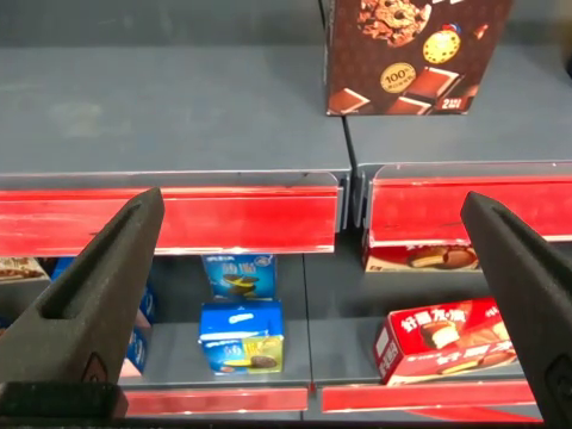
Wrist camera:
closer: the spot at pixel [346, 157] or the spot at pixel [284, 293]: the spot at pixel [346, 157]
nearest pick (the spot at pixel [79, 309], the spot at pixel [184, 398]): the spot at pixel [79, 309]
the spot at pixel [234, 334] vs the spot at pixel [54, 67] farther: the spot at pixel [234, 334]
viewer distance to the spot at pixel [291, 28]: 31.3 centimetres
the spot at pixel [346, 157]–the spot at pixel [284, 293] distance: 43.1 centimetres
